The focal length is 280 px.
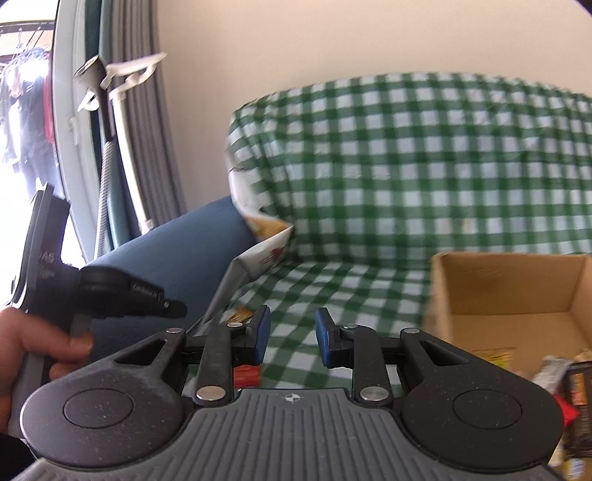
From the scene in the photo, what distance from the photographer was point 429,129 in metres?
0.477

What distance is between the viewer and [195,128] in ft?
2.666

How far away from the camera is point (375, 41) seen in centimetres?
53.0

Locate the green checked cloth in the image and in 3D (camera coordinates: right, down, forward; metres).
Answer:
(389,207), at (0.186, -0.087, 0.533)

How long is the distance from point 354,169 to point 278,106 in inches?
9.37

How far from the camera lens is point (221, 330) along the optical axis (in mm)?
94

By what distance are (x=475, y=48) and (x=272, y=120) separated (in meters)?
0.555

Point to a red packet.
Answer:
(246, 374)

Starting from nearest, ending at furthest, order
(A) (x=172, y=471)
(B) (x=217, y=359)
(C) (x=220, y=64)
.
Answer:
(A) (x=172, y=471)
(B) (x=217, y=359)
(C) (x=220, y=64)

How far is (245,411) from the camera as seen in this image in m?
0.052

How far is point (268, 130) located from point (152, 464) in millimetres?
619

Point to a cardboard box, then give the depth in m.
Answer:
(514, 292), 0.301 m

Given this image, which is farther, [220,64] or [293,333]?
[220,64]

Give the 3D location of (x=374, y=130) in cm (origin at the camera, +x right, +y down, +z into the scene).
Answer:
(16.1, -25.0, 51.9)

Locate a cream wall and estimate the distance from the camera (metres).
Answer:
[333,44], 0.571 metres

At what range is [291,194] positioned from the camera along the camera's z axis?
0.590 metres

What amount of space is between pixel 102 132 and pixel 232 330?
806 mm

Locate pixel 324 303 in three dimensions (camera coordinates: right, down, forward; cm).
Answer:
(4.8, 9.1, 47.6)

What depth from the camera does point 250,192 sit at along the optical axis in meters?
0.586

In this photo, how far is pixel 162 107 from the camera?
801 mm

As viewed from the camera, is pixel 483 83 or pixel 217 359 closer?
pixel 217 359
